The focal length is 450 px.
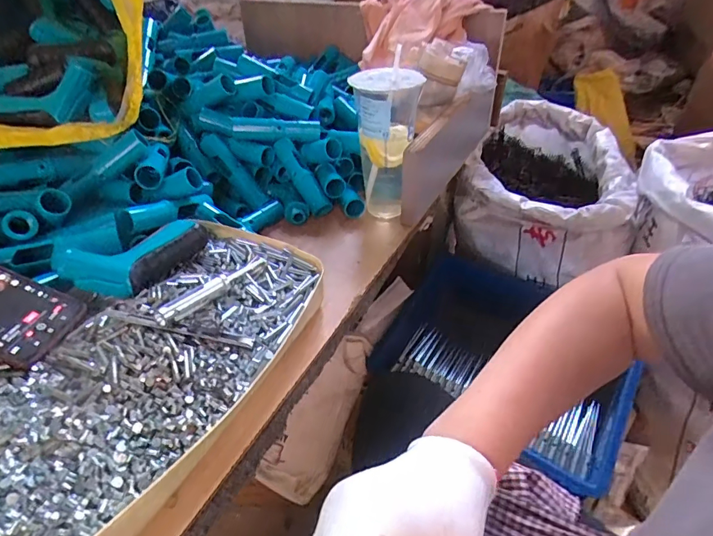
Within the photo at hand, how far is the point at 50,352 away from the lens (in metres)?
0.38

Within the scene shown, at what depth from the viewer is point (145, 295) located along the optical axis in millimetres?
439

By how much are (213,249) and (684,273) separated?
0.44m

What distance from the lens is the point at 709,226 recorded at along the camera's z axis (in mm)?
566

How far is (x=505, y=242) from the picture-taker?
2.497 ft

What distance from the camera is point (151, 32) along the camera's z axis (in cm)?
83.9

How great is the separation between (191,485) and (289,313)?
0.537 feet

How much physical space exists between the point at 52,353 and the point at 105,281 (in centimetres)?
7.8

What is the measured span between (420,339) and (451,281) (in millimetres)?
115

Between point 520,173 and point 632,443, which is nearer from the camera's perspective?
point 632,443

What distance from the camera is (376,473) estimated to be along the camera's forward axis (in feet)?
0.88

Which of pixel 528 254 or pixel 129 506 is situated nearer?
pixel 129 506

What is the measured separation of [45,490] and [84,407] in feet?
0.19

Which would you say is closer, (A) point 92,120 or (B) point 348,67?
(A) point 92,120

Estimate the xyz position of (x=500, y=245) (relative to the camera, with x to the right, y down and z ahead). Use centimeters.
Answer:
(24.8, -3.8, 77.0)

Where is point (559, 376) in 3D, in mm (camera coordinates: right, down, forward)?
(143, 76, 314)

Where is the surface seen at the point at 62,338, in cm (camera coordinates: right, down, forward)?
(-25.8, 6.2, 39.4)

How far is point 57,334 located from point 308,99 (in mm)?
447

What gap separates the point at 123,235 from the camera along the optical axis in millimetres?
485

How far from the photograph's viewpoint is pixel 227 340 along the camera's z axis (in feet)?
1.29

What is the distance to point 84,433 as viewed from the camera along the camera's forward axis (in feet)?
1.05

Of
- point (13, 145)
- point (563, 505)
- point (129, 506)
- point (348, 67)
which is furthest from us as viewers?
point (348, 67)

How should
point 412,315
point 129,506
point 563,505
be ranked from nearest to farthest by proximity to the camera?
point 129,506 < point 563,505 < point 412,315
